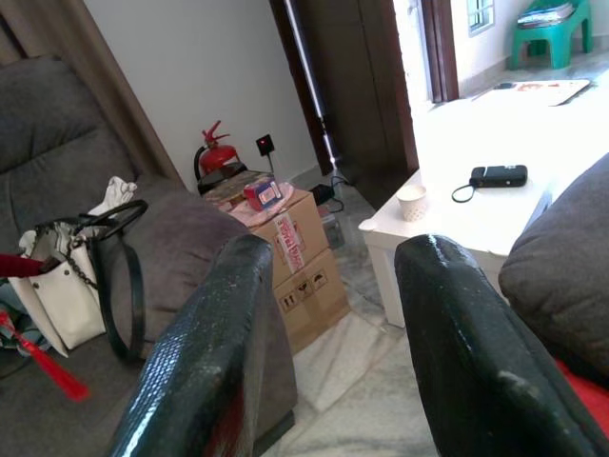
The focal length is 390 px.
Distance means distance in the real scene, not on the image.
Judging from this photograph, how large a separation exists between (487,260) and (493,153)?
16.80 inches

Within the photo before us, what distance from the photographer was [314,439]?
89.1 cm

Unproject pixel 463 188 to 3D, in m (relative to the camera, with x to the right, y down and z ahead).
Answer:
(0.369, -0.094, 0.916)

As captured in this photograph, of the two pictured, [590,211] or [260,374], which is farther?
[590,211]

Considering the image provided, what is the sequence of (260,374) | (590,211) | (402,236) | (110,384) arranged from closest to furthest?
(260,374) → (590,211) → (110,384) → (402,236)

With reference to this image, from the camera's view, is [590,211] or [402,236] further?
[402,236]

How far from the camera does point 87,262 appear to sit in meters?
0.69

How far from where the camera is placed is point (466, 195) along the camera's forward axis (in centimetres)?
89.2

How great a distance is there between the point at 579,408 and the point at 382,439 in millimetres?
916

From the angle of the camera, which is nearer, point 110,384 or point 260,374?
point 260,374

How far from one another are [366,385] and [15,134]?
3.462 feet

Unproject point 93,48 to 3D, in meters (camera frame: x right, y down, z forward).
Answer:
(-0.658, -0.551, 1.169)

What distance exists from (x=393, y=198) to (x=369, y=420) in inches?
21.15

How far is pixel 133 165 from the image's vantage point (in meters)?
1.08

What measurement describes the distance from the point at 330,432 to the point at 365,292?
1.472ft

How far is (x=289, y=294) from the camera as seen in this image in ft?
3.39

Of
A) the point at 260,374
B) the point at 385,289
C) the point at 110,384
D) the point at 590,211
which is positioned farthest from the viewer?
the point at 385,289

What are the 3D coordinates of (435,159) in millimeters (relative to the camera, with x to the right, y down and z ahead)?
(358, -195, 1090)

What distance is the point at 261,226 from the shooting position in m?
0.93

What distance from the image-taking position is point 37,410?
62.1cm

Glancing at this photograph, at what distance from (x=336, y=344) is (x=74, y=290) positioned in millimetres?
681

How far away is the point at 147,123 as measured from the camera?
1.31 meters

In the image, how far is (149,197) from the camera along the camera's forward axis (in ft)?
2.91
